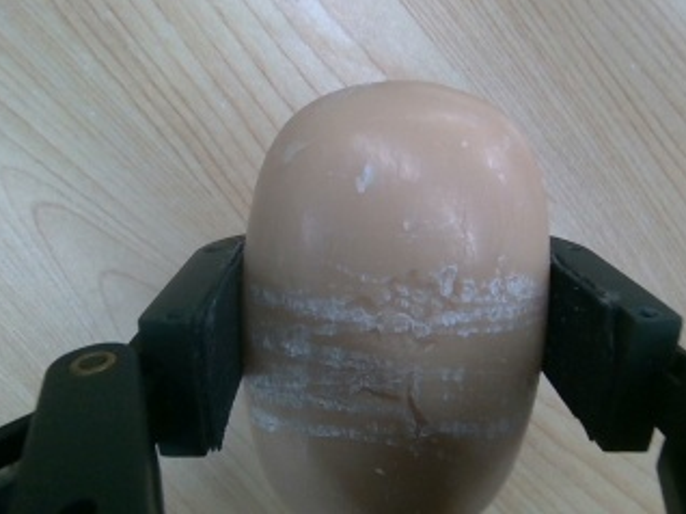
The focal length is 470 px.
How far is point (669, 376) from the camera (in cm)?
7.1
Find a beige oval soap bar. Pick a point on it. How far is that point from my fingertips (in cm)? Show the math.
Where the fingertips would meet: at (398, 290), depth ≈ 11.2 cm
Beige oval soap bar: at (398, 242), depth ≈ 7.4 cm
Ahead = object depth − fingertip depth = 7.4 − 11.2 = -3.8 cm
Right of the fingertips ≈ -0.3 cm
Down from the fingertips ≈ -1.0 cm
Straight-line distance = √(ahead² + right² + down²) = √((-3.8)² + (-0.3)² + (-1.0)²) = 3.9 cm
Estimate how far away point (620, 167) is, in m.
0.157
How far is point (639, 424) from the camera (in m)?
0.075
